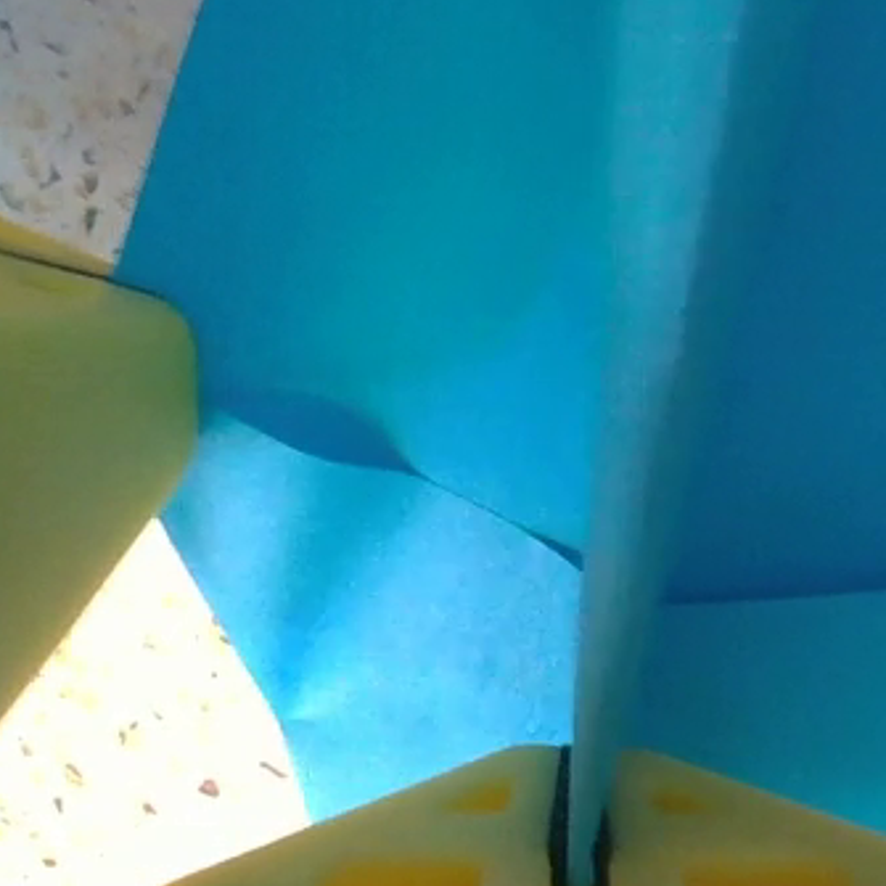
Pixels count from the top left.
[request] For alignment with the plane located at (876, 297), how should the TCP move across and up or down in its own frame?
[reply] It's 2.6 centimeters right and 4.1 centimeters up.
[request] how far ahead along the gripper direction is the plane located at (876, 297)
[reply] Close to 1.8 centimeters.
